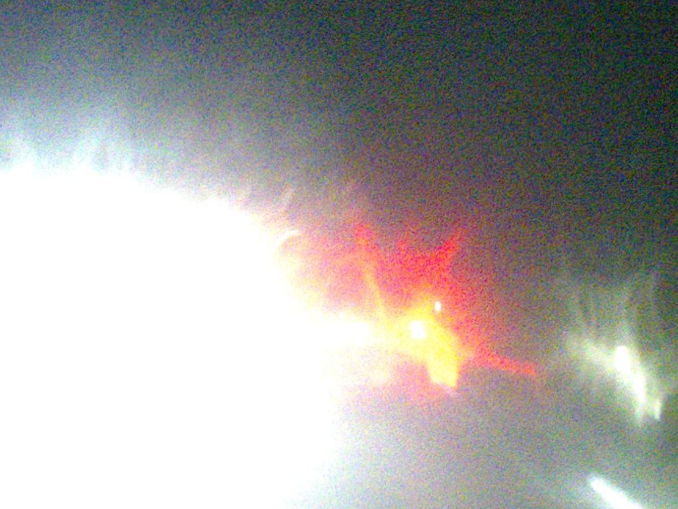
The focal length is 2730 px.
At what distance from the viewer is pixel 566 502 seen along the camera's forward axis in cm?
1914

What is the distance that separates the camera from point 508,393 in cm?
2656

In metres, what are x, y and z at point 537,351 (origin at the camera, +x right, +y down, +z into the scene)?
(1.95, 0.94, 26.72)

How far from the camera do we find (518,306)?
26749 millimetres

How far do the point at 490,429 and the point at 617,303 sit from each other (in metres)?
3.25

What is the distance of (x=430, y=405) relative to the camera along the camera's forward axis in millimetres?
26782

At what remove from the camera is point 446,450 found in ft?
87.0

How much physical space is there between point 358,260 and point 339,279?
267 millimetres

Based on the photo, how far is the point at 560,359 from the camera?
23.7 metres

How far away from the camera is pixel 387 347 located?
26758mm

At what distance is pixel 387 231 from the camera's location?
26691mm

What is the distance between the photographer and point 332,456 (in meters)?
26.9

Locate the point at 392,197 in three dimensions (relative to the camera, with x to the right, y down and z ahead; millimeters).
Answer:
(526, -548, 26670)

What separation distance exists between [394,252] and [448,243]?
0.54 meters

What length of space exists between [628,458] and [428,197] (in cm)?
682

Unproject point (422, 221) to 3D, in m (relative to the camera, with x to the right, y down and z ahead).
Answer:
(0.81, -0.32, 26.65)

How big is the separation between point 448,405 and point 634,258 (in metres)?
3.86

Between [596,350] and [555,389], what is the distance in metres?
3.27
